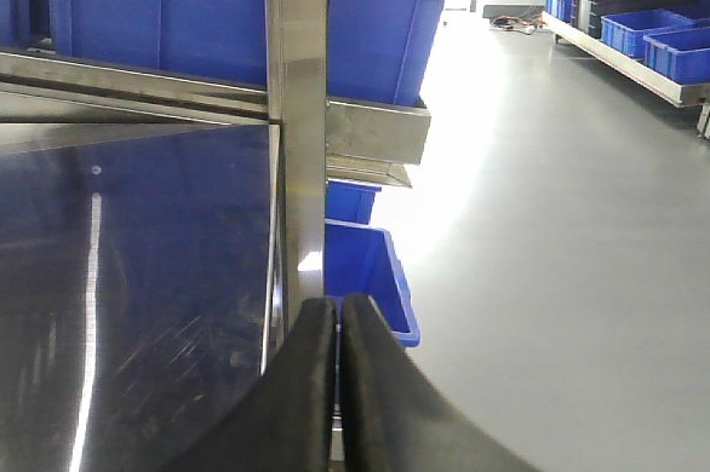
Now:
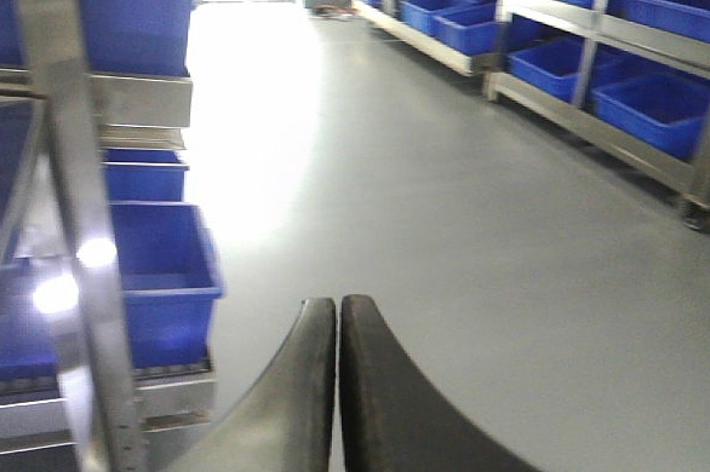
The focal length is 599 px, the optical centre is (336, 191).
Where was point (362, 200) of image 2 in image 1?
[546, 237]
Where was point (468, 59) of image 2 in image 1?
[680, 88]
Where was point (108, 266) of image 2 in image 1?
hidden
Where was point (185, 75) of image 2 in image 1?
[421, 106]
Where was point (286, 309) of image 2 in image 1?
[457, 350]
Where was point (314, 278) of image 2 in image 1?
[489, 320]
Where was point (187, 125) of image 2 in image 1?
[415, 162]
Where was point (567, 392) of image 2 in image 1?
out of view
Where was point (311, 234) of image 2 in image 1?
[487, 268]
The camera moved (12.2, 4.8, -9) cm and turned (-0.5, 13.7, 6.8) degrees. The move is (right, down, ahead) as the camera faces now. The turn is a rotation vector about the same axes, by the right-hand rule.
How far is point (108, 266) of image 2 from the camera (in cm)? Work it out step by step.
Match in image 1: hidden, so can't triangulate
Estimated depth: about 84.8 cm
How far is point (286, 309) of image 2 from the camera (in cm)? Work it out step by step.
Match in image 1: (457, 350)
Lens distortion: small
Without the rotation = (457, 350) rotated by (0.5, -13.7, -6.8) degrees = (330, 334)
Disparity in x = 330 - 286 = 44 px
Pixels from centre = 330 - 336 = -6 px
Depth = (focal length * move right - pixels from centre * move ahead) / disparity = (599 * 12.2 - (-6) * (-9)) / 44 = (7307.8 - 54) / 44 = 7253.8 / 44 = 164.9 cm
